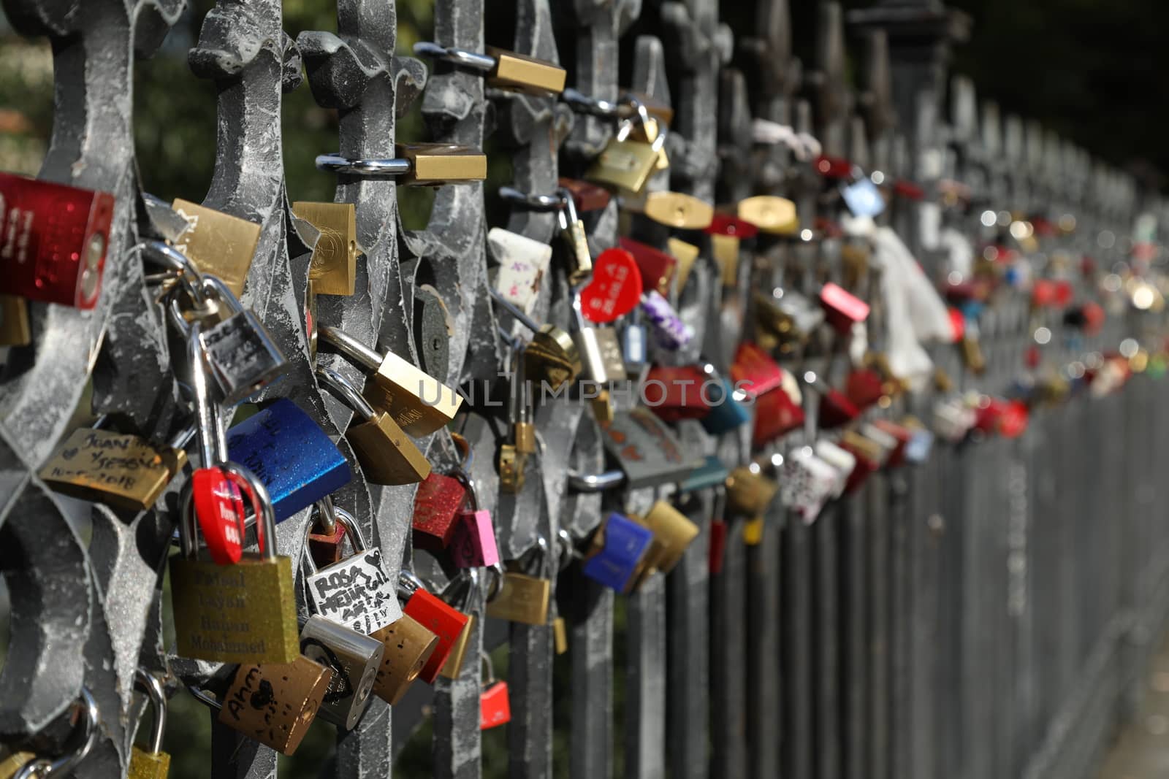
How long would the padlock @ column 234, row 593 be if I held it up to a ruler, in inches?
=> approximately 2.6 inches
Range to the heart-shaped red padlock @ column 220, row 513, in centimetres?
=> approximately 66.7 centimetres
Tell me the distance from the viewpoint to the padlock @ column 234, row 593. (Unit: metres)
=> approximately 0.677 metres
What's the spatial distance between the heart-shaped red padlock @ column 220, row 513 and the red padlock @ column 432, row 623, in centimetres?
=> approximately 18.4 centimetres
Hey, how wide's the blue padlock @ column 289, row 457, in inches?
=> approximately 1.6 inches
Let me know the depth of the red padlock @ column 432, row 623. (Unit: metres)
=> approximately 0.834 metres
